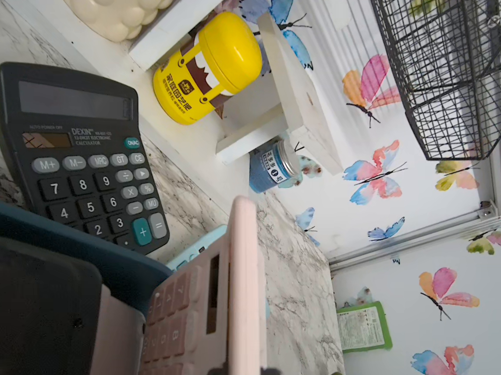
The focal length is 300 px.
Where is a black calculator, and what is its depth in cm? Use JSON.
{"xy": [70, 142], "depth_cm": 22.4}
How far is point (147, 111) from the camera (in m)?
0.33
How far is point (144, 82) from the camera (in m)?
0.34
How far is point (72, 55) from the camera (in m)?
0.28
